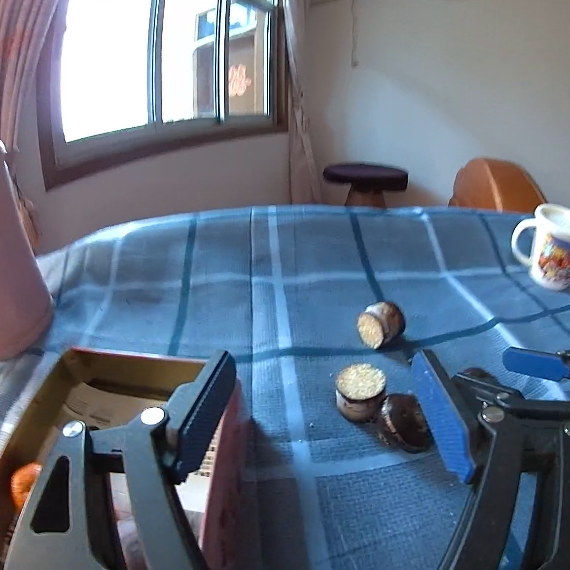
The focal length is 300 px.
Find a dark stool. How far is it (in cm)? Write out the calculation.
Location: (364, 180)
Edges: (328, 182), (407, 187)
Size in pixels = sqrt((407 - 328)^2 + (187 - 182)^2) = 79 px
Physical size: about 54.8 cm
Distance from the camera = focal length * physical size / size in pixels = 300 * 54.8 / 79 = 208.1 cm
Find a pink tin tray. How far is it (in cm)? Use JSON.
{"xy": [227, 471], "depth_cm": 12.5}
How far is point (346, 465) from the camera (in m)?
0.157
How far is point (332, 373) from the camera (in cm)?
22.6
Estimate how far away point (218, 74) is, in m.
1.421
